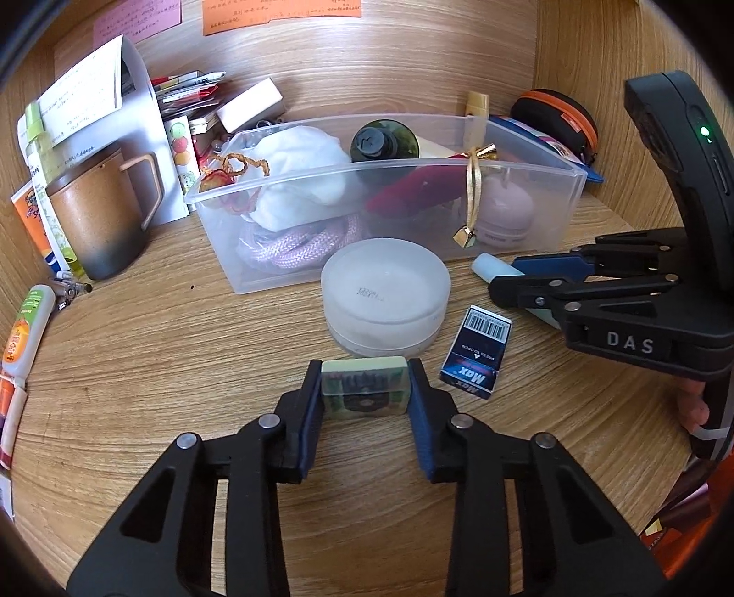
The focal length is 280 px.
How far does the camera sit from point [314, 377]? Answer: ~10.2 centimeters.
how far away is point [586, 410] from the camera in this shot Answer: ~10.7 centimeters.
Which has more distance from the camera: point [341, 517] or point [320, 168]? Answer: Point [320, 168].
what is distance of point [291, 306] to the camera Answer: ~16.4 centimeters.
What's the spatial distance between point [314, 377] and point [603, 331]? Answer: ~11.0 centimeters.
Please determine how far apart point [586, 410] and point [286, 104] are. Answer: ~43.7 centimeters.
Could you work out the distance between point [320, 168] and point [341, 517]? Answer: ~15.2 centimeters.
